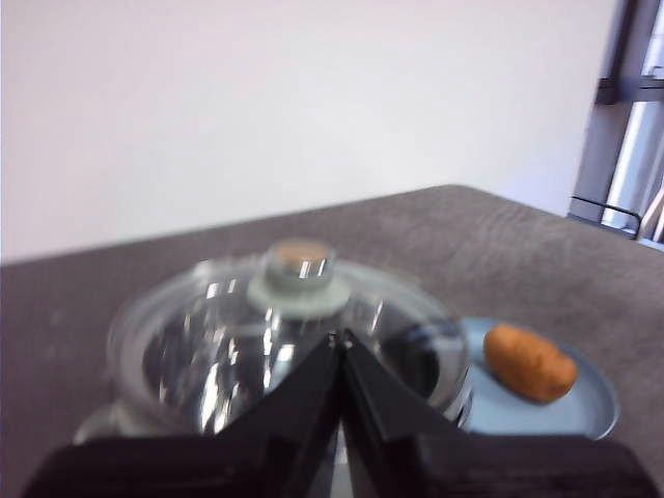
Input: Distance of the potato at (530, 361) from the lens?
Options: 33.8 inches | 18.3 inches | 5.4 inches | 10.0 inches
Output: 18.3 inches
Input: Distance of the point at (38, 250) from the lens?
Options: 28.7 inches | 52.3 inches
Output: 28.7 inches
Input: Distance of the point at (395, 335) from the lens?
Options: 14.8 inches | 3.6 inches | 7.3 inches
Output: 14.8 inches
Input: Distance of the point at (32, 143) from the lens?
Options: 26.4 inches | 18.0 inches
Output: 26.4 inches
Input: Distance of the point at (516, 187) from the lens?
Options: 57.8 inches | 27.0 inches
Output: 57.8 inches
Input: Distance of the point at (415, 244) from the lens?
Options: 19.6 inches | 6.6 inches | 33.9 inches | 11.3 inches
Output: 33.9 inches
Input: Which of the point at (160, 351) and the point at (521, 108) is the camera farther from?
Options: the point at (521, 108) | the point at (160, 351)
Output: the point at (521, 108)
